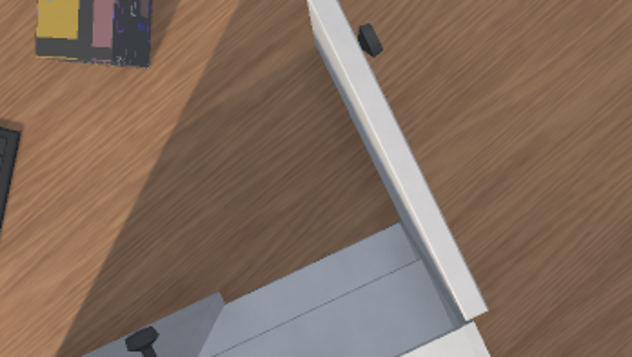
(1) How far is the surface at 235,73 from where the picture was taken, in cm? Just the number.
Solution: 117.2
(2) What is the depth value of the surface at 478,33, in cm? Just the number.
Solution: 116.7
(3) What depth does the camera see the surface at 197,321 at, in cm? Just the number.
Solution: 103.7
(4) I'd like the distance from the camera to the surface at 335,267. (Unit: cm) Just the number.
Solution: 117.8
(5) How much distance separates the camera from the surface at 197,48, in cm? Just the number.
Solution: 117.1
